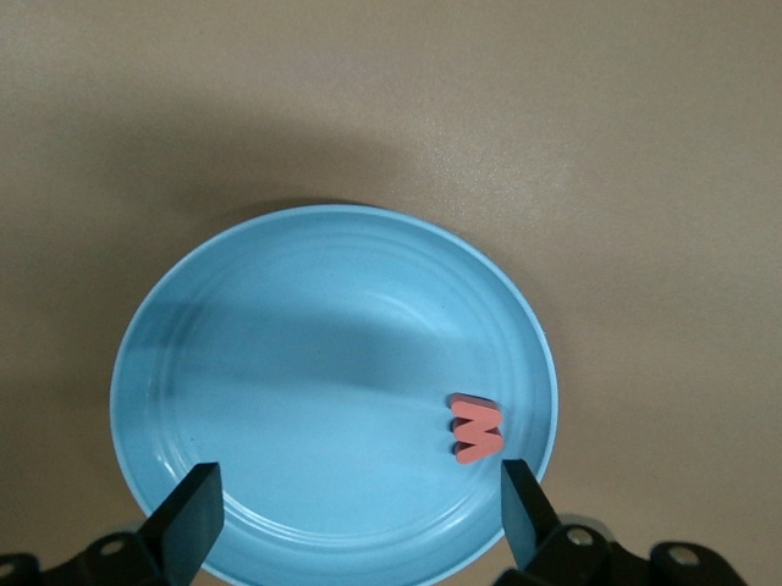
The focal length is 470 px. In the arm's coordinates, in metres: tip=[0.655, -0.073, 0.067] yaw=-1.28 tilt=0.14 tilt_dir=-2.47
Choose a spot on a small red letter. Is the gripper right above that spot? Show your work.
Small red letter: pixel (474, 429)
Where the gripper would land: (362, 383)
Error right in the image: about 0.054 m
Error up in the image: about -0.022 m
Image right, in the arm's axes = (cos(yaw), sin(yaw)) = (cos(-1.28), sin(-1.28)) = (0.287, -0.958)
Image up, in the arm's axes = (-sin(yaw), cos(yaw)) = (0.958, 0.287)
Move = error right * image right + error up * image up = 0.054 * (0.287, -0.958) + (-0.022) * (0.958, 0.287) = (-0.006, -0.058) m
Target = tip + move = (0.655, -0.073) + (-0.006, -0.058) = (0.649, -0.131) m
Distance to move = sqrt((-0.006)^2 + (-0.058)^2) = 0.058 m
Lined up (within 0.02 m)? 0.058 >= 0.02, so no
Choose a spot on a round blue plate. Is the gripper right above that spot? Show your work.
Round blue plate: pixel (304, 365)
Where the gripper would land: (362, 383)
Error right in the image: about -0.027 m
Error up in the image: about 0.010 m
Image right, in the arm's axes = (cos(yaw), sin(yaw)) = (cos(-1.28), sin(-1.28)) = (0.287, -0.958)
Image up, in the arm's axes = (-sin(yaw), cos(yaw)) = (0.958, 0.287)
Move = error right * image right + error up * image up = -0.027 * (0.287, -0.958) + 0.010 * (0.958, 0.287) = (0.002, 0.029) m
Target = tip + move = (0.655, -0.073) + (0.002, 0.029) = (0.657, -0.044) m
Distance to move = sqrt(0.002^2 + 0.029^2) = 0.029 m
Lined up (within 0.02 m)? 0.029 >= 0.02, so no
